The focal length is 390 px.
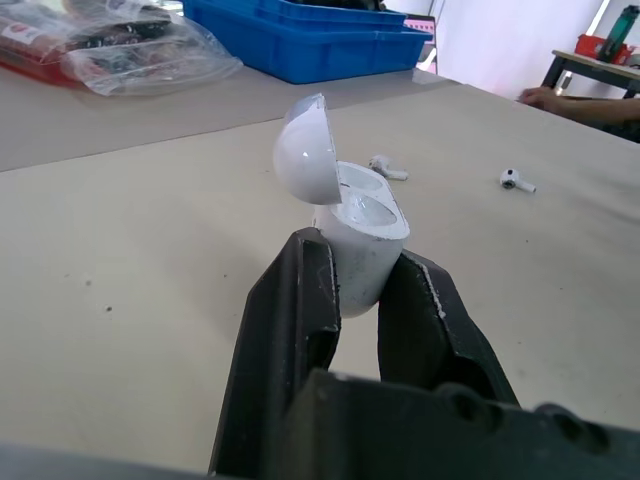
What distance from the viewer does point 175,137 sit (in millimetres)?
305

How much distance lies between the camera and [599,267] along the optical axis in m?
0.25

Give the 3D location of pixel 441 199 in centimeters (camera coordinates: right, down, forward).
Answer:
(8.8, -2.9, 28.6)

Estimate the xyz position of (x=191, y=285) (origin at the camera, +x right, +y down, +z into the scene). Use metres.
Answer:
(-0.058, 0.021, 0.178)

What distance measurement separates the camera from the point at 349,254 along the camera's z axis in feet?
0.26

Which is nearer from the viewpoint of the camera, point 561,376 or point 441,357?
point 441,357

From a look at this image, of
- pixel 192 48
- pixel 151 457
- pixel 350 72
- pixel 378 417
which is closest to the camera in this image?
pixel 378 417

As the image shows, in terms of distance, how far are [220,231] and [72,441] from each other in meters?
0.12

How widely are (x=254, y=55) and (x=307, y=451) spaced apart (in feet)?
1.72

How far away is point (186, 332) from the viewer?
15.5 centimetres

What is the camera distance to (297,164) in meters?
0.07

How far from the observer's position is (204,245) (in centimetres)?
20.5

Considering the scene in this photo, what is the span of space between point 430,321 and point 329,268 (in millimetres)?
20

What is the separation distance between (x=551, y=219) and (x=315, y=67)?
32.3cm

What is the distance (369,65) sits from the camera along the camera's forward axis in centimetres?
57.6

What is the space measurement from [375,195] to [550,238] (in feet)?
0.75

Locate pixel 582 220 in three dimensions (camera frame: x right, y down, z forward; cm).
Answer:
(20.5, -1.5, 30.5)

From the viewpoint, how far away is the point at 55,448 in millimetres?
115

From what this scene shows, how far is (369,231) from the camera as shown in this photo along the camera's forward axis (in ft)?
0.26

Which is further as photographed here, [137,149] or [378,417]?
[137,149]

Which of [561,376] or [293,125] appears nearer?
[293,125]

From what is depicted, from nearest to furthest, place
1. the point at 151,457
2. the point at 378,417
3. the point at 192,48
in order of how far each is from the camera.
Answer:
the point at 378,417
the point at 151,457
the point at 192,48
